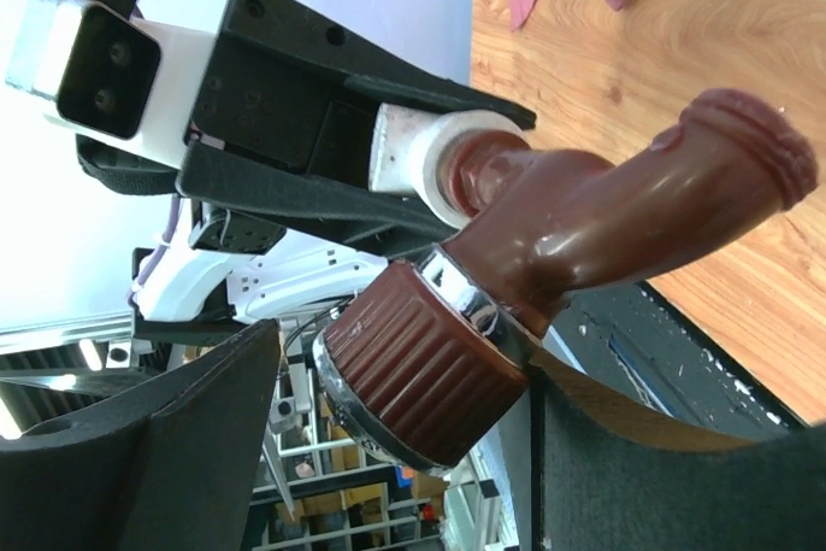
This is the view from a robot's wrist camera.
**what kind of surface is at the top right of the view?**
It's a light wood-grain surface, like a tabletop or floor.

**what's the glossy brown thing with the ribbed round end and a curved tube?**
a faucet or valve-like fitting

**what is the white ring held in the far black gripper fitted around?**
a stub end of the brown fitting

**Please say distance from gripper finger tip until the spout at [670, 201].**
approx. 87 mm

